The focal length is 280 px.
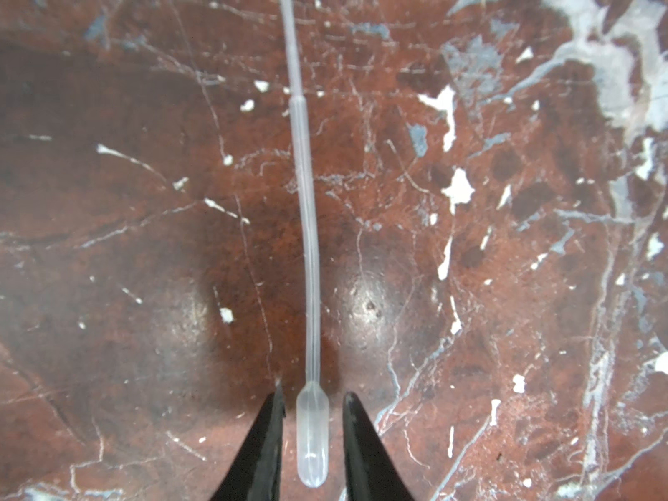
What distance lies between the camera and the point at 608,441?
140mm

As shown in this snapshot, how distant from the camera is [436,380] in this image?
4.41 inches

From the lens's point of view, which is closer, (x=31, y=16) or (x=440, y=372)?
(x=31, y=16)

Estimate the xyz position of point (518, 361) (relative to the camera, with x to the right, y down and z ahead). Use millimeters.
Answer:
(72, 41, 117)

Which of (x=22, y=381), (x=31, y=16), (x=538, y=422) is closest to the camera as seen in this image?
(x=31, y=16)

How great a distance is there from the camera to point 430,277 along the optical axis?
9.9cm

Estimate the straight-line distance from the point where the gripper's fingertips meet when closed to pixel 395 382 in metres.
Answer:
0.035

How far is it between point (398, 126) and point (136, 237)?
0.082 meters

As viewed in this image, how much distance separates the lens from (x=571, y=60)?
88mm

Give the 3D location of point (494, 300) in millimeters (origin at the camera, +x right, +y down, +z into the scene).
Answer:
(58, 17, 107)

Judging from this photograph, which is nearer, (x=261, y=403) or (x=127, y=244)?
(x=127, y=244)

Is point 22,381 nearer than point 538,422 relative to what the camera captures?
Yes

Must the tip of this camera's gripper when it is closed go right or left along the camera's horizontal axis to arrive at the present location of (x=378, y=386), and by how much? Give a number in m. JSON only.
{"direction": "right", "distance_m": 0.025}

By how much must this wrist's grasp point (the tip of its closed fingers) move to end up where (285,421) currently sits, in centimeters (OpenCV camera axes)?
(-1.0, 0.9, 1.0)

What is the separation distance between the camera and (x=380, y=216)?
9.0 cm

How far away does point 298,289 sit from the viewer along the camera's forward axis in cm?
9.1

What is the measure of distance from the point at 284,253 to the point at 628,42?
0.118 m

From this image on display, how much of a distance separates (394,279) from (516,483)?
4.64 inches

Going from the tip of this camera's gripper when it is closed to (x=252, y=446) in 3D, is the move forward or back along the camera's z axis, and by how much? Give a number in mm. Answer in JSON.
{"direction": "back", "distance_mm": 25}

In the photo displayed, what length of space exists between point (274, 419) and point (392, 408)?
0.051 m

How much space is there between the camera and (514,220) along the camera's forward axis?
99mm

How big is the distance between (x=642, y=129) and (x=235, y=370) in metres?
0.153

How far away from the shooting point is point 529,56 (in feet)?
0.280

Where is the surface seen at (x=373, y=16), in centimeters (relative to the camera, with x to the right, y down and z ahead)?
(1.0, -5.8, 7.5)

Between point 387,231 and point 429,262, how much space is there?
0.061ft

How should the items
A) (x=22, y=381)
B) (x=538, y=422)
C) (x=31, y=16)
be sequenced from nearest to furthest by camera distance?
(x=31, y=16) < (x=22, y=381) < (x=538, y=422)

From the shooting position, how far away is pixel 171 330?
8.7 cm
